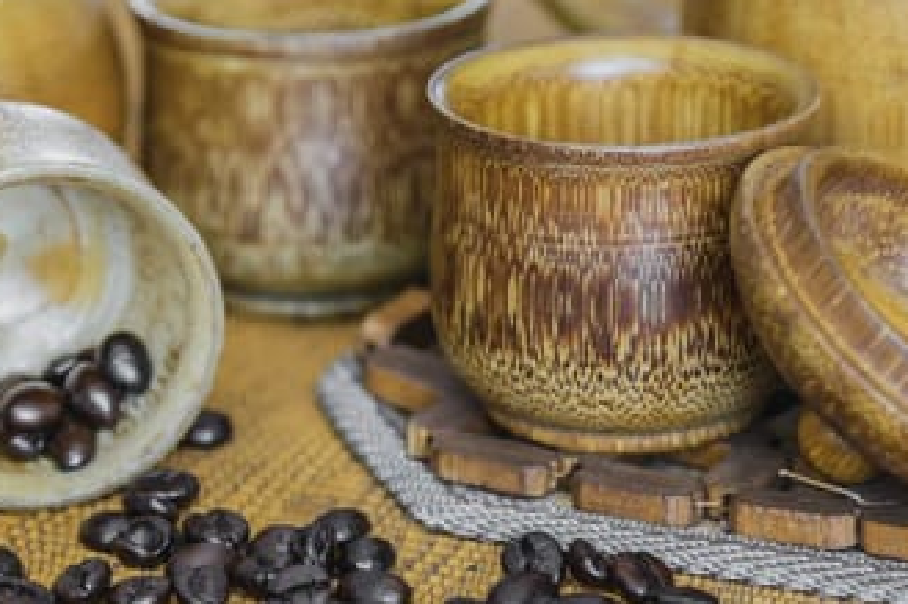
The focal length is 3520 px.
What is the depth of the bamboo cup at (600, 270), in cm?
61.7
